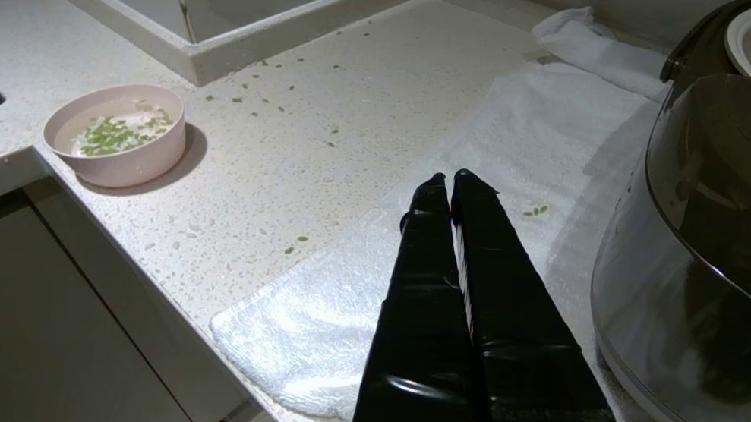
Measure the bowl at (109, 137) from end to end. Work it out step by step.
True size ≈ 12.0 cm
Opposite edges: (46, 144), (183, 129)
Apparent size = sqrt((183 - 46)^2 + (144 - 129)^2) = 138 px
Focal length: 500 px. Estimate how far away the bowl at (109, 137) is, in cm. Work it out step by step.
Depth = focal length * true size / apparent size = 500 * 12.0 / 138 = 43.5 cm
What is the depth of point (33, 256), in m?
0.566
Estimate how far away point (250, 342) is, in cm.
33.9
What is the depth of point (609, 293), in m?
0.279
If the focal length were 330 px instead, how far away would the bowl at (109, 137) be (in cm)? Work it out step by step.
Depth = focal length * true size / apparent size = 330 * 12.0 / 138 = 28.7 cm
